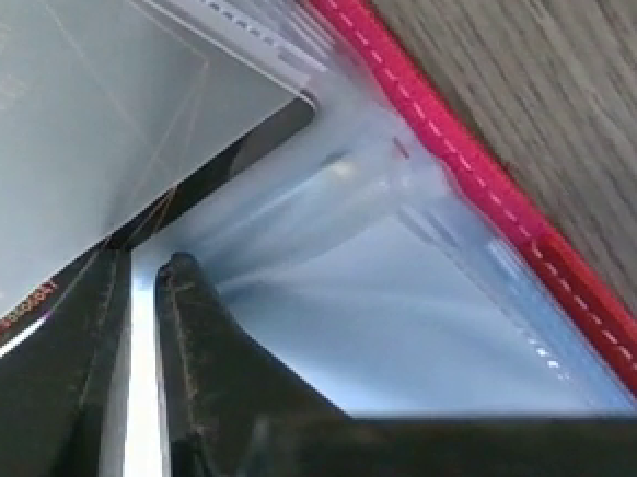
the point at (333, 121) depth (from camera) - 12.5 cm
the point at (515, 394) observed depth - 13.7 cm
sensor-to-point at (386, 224) distance - 12.9 cm
the point at (388, 318) depth from viewpoint - 13.4 cm
sensor-to-point at (320, 189) distance - 13.0 cm
